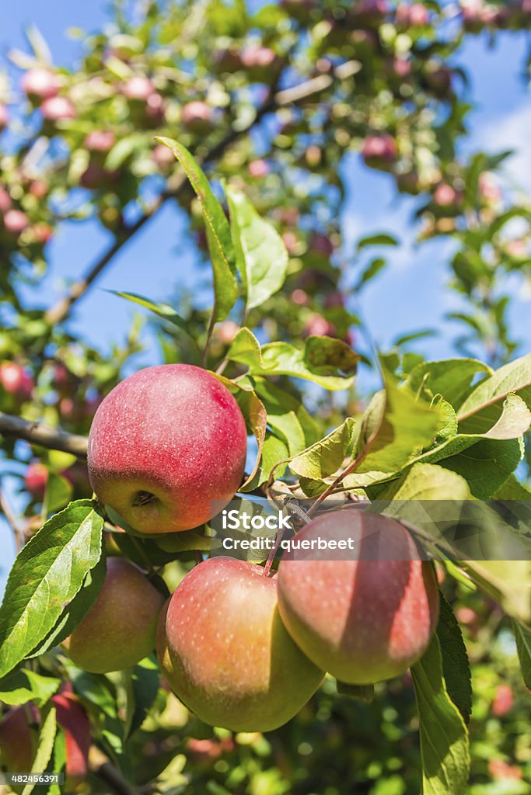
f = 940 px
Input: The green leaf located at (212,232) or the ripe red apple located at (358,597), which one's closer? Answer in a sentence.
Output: Comparing the ripe red apple located at (358,597) and the green leaf located at (212,232), the smaller distance from the camera belongs to the ripe red apple.
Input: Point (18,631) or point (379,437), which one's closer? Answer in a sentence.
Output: Comparing point (379,437) and point (18,631), the smaller distance from the camera belongs to point (379,437).
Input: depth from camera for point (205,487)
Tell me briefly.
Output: Point (205,487) is at a depth of 0.419 m.
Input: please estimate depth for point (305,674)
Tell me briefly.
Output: The camera sees point (305,674) at a depth of 0.373 m.
